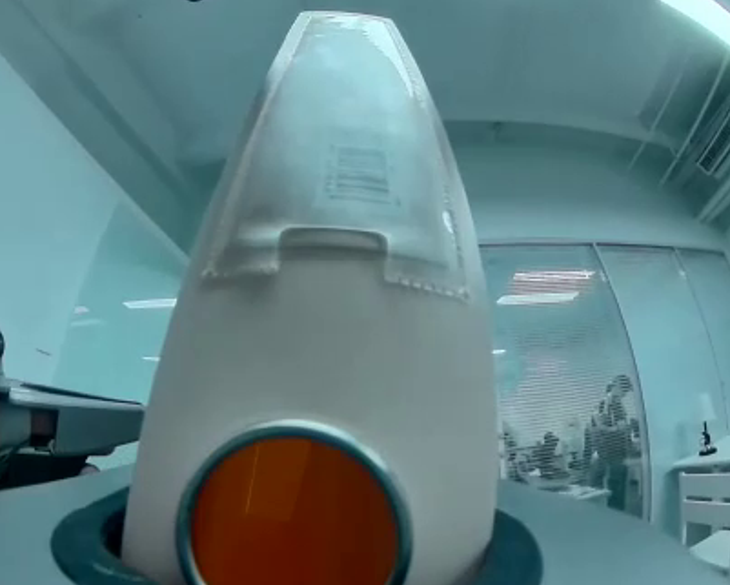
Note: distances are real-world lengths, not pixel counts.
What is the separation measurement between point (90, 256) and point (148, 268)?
41.4 centimetres

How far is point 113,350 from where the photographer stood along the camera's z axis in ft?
3.420

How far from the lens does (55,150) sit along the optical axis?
0.733m

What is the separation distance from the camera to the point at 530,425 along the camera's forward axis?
4.394 ft

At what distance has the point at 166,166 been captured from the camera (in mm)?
1692

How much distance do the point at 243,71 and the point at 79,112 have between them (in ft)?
3.720

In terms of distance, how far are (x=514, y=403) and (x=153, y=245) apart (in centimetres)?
234.9

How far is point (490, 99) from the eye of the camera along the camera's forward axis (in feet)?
6.334

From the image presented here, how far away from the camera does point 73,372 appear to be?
2.592 ft

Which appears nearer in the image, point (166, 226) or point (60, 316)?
point (60, 316)

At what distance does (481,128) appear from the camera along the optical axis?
229.4 cm

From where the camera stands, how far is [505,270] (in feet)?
5.909

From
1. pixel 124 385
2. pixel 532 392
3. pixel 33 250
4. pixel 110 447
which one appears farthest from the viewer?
pixel 532 392

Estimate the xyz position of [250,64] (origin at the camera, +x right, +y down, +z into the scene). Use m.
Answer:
(-0.667, -1.587, 1.493)

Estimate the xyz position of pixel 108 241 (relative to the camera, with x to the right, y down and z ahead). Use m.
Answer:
(-1.365, -0.324, 1.073)

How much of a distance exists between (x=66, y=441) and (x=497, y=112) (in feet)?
9.007

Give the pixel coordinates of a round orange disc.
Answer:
(292, 536)

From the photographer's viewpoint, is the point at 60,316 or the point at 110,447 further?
the point at 60,316
